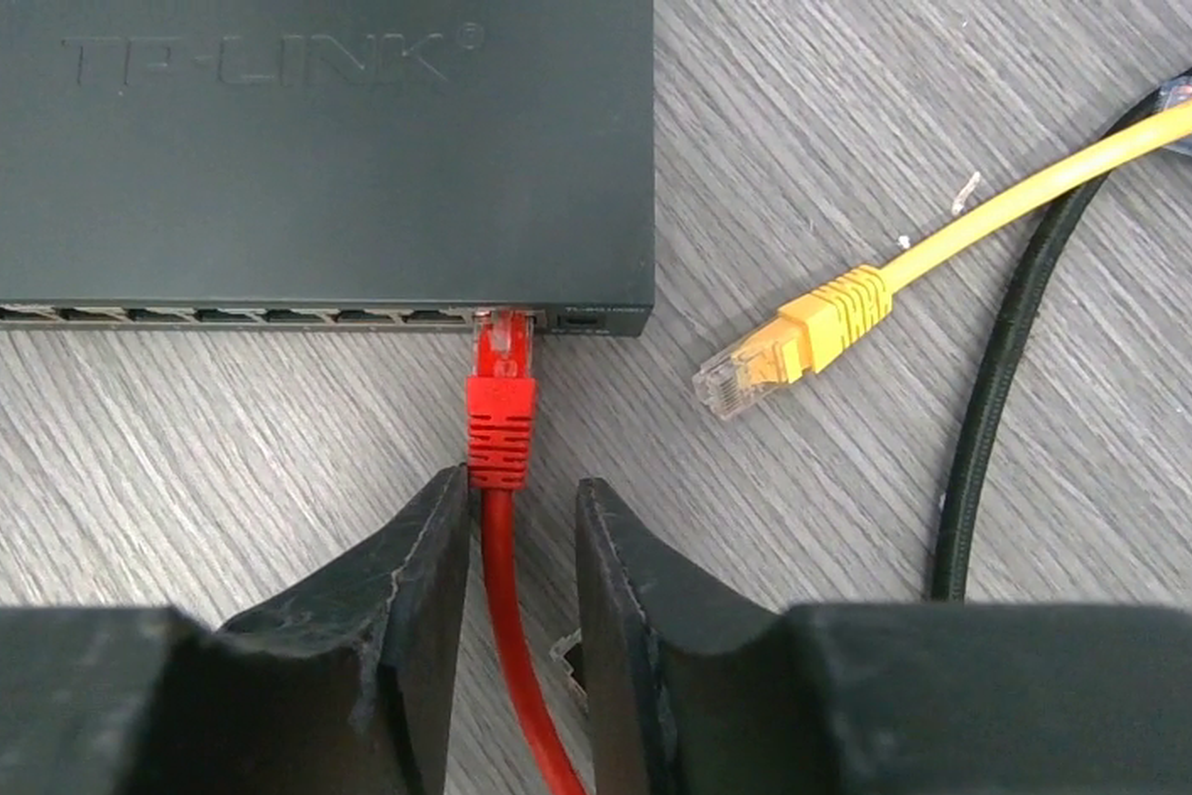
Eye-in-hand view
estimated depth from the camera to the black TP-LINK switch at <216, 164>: 13.9 cm
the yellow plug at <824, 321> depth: 14.3 cm
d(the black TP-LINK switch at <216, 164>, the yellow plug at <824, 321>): 12.2 cm
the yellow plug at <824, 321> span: 4.3 cm
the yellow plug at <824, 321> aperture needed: 1.4 cm
